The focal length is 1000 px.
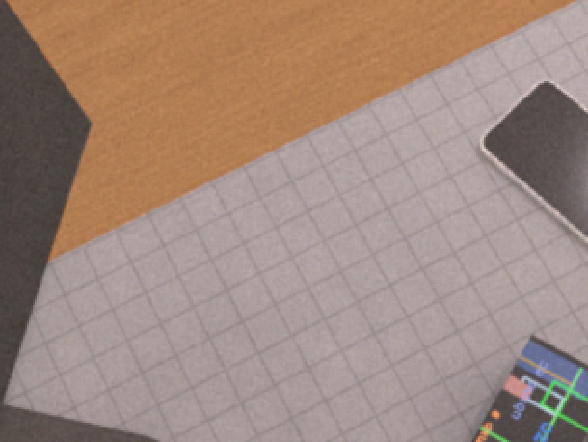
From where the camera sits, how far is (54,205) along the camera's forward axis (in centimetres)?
60.8

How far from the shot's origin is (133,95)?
5.399 ft

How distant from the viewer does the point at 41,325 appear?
720 millimetres

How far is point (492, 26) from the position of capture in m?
1.619

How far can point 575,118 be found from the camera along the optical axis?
2.362ft

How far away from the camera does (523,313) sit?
2.240ft
